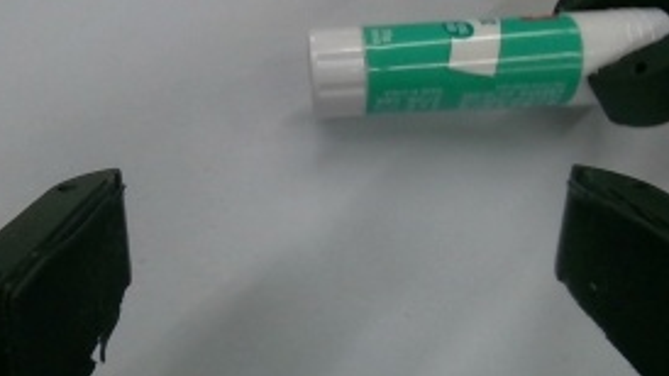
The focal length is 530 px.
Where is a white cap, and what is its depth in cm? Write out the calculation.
Pixel: (335, 59)
Edge pixels: (338, 30), (338, 115)
Size in pixels = 115 - 30 = 85 px
Physical size ≈ 2.4 cm
Depth = focal length * physical size / size in pixels = 530 * 2.4 / 85 = 15.0 cm
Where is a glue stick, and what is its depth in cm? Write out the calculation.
Pixel: (509, 62)
Edge pixels: (310, 75), (620, 56)
Size in pixels = sqrt((620 - 310)^2 + (75 - 56)^2) = 311 px
Physical size ≈ 8.2 cm
Depth = focal length * physical size / size in pixels = 530 * 8.2 / 311 = 14.0 cm
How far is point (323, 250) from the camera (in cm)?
14.9
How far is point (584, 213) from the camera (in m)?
0.075
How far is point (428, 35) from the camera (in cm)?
14.4
